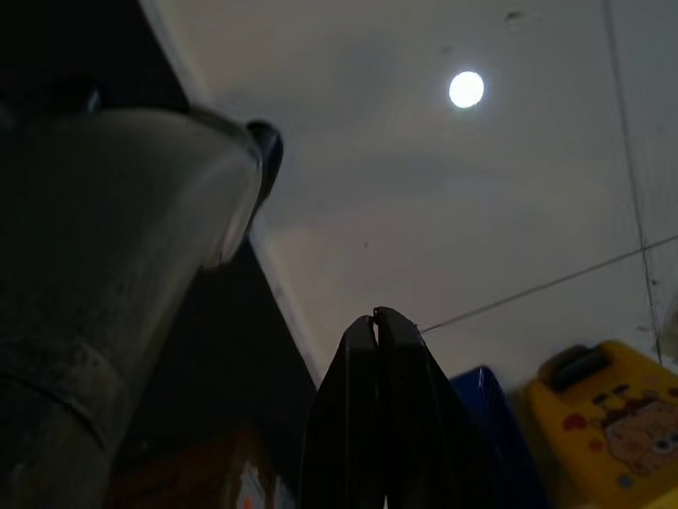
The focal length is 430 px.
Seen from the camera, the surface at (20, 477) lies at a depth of 5.2 inches.
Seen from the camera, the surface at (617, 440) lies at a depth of 22.3 inches.
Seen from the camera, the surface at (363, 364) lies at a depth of 3.3 inches.
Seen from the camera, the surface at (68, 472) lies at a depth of 5.6 inches.
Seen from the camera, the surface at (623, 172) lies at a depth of 25.3 inches.
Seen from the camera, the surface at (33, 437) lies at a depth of 5.3 inches.
